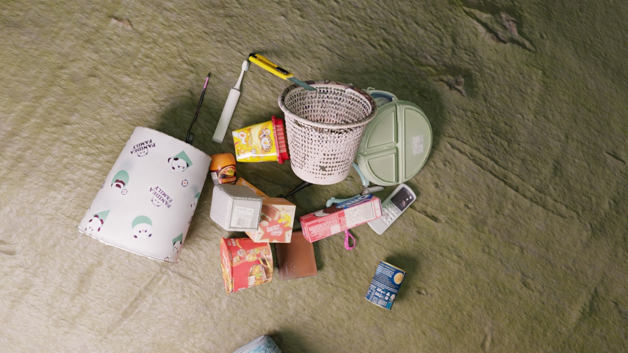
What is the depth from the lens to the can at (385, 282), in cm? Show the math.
Edges: (393, 265), (376, 305)
True size across the view ≈ 11.3 cm
Size in the image = sqrt((393 - 376)^2 + (305 - 265)^2) = 43 px
Focal length ≈ 450 px
Depth = focal length * true size / size in the image = 450 * 11.3 / 43 = 118.3 cm
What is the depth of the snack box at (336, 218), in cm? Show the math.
Edges: (301, 231), (380, 203)
True size across the view ≈ 21.2 cm
Size in the image = sqrt((380 - 301)^2 + (231 - 203)^2) = 84 px
Depth = focal length * true size / size in the image = 450 * 21.2 / 84 = 113.6 cm
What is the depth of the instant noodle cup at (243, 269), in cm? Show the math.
Edges: (229, 238), (229, 293)
True size across the view ≈ 13.4 cm
Size in the image = 293 - 238 = 55 px
Depth = focal length * true size / size in the image = 450 * 13.4 / 55 = 109.6 cm
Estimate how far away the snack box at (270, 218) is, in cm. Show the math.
Edges: (245, 232), (292, 232)
True size across the view ≈ 11.3 cm
Size in the image = 292 - 245 = 47 px
Depth = focal length * true size / size in the image = 450 * 11.3 / 47 = 108.2 cm
